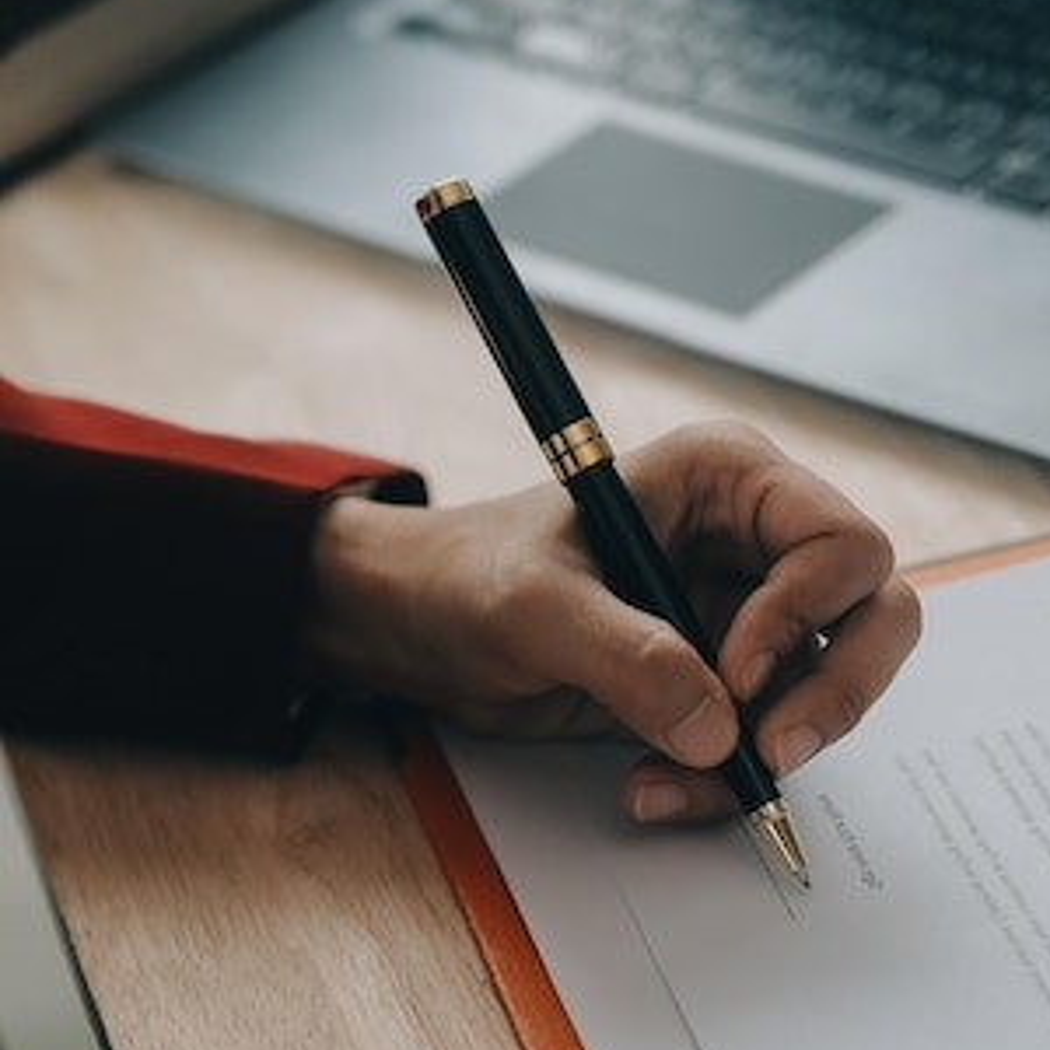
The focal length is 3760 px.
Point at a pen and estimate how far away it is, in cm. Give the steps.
Pixel: (586, 467)
Opposite edges: (439, 187), (803, 880)
Span in pixels = √((803 − 439)² + (880 − 187)²) = 783 px
Actual span ≈ 14.4 cm
Depth = focal length × actual span / span in pixels = 3760 × 14.4 / 783 = 69.1 cm
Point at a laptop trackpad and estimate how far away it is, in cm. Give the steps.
Pixel: (677, 218)
Opposite edges: (491, 197), (869, 222)
Span in pixels = √((869 − 491)² + (222 − 197)²) = 379 px
Actual span ≈ 8.4 cm
Depth = focal length × actual span / span in pixels = 3760 × 8.4 / 379 = 83.3 cm
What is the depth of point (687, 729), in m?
0.664
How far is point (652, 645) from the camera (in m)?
0.664
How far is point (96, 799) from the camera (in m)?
0.711
